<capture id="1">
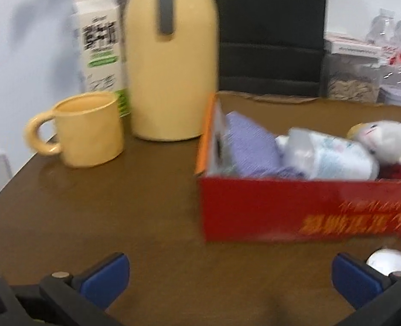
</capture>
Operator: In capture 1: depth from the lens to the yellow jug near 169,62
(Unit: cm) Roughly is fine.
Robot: 41
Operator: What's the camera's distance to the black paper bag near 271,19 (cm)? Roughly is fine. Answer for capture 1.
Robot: 50
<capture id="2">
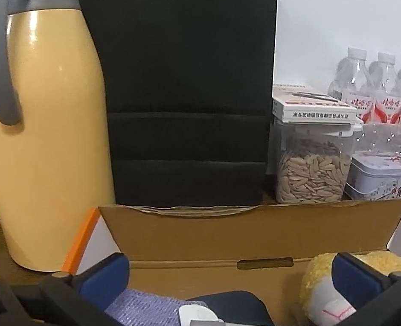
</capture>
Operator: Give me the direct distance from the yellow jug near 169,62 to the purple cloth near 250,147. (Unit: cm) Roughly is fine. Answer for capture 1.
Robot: 18
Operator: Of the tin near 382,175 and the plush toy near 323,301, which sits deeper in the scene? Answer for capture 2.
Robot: tin
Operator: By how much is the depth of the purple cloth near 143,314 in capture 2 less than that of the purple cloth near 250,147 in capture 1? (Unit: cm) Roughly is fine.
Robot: 13
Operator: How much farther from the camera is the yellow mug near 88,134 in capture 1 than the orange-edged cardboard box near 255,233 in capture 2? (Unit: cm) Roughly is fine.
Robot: 9
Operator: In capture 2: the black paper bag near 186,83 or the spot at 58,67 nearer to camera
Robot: spot at 58,67
